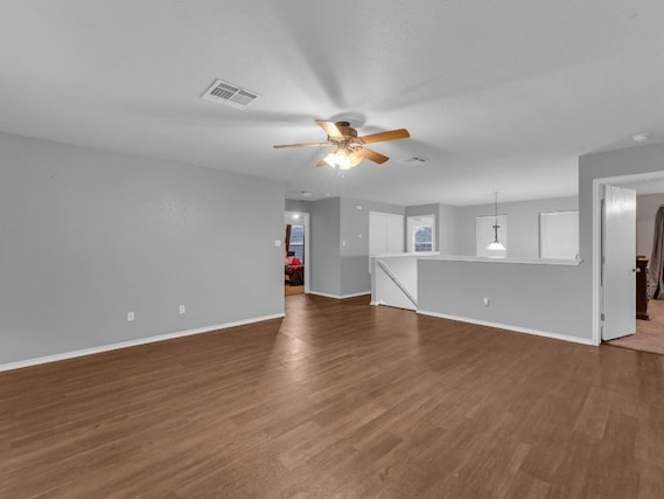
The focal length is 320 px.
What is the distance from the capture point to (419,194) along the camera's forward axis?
722cm

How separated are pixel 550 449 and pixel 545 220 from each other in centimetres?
755

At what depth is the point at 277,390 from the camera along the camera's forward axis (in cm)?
278

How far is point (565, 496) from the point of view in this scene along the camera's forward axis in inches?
60.9

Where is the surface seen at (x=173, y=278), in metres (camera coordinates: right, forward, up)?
(-2.14, 4.47, -0.39)

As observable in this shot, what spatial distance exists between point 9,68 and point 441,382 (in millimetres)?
3926

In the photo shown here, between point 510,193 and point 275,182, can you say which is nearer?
point 275,182

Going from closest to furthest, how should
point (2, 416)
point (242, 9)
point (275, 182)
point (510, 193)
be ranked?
1. point (242, 9)
2. point (2, 416)
3. point (275, 182)
4. point (510, 193)

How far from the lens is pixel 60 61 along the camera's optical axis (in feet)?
6.84

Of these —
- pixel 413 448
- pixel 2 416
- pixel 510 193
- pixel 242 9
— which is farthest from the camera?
pixel 510 193

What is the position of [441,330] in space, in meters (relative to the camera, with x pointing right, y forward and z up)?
(1.61, 4.63, -1.17)

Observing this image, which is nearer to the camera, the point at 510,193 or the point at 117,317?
the point at 117,317

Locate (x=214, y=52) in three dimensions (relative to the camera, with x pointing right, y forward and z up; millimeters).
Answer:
(-694, 1947, 1171)

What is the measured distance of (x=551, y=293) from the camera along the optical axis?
4206 millimetres

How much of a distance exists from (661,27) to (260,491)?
124 inches

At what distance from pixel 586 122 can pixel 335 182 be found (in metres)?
3.81

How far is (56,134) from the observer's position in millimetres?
3454

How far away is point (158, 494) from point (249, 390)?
1.16 meters

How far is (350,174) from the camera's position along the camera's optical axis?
209 inches

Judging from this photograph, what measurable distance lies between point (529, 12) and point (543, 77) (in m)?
0.78

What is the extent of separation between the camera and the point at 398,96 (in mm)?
2454

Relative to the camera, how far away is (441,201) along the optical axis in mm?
8387

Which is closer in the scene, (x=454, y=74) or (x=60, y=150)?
(x=454, y=74)
